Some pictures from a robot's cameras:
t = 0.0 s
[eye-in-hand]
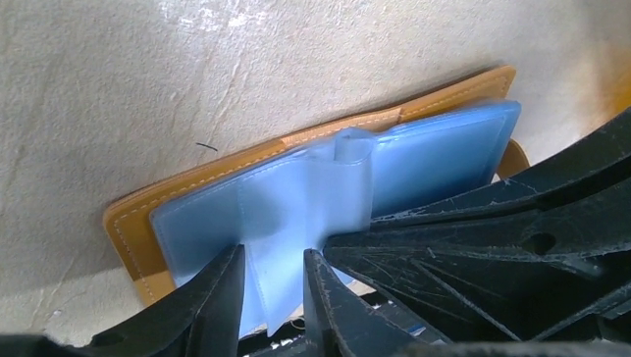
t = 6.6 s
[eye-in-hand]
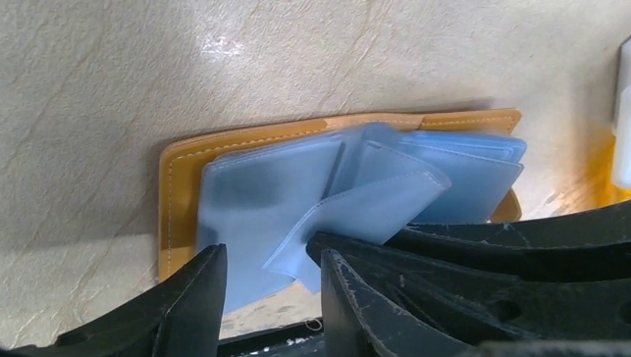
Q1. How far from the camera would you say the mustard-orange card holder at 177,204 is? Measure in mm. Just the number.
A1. 136

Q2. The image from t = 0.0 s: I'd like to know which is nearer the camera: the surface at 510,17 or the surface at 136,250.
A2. surface at 136,250

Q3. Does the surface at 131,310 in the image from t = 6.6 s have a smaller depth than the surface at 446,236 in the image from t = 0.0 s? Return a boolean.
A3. True

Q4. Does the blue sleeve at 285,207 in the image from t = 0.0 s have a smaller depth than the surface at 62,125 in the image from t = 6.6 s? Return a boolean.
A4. False

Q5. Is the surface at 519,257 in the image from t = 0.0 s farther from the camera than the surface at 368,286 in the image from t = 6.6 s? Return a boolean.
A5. True

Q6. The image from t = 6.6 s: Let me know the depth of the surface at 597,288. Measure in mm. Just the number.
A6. 124

